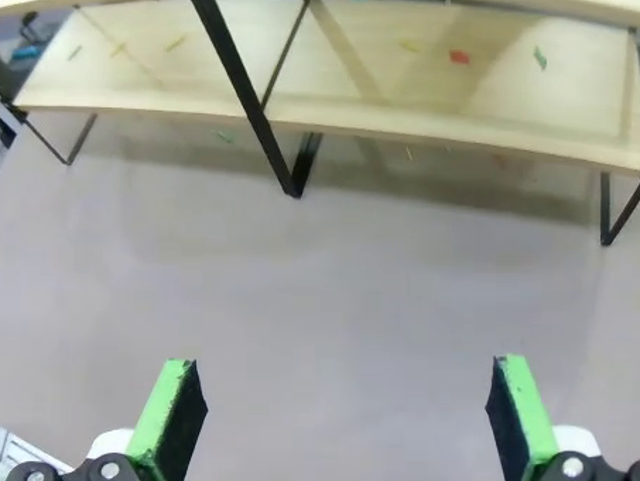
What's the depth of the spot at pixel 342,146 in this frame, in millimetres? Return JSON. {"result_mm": 678}
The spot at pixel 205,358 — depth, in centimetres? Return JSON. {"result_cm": 59.3}
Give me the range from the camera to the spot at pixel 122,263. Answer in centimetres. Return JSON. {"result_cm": 67.3}
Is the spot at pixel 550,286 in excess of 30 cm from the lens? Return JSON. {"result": true}
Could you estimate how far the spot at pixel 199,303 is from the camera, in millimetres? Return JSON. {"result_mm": 624}
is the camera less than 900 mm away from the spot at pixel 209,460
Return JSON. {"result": true}
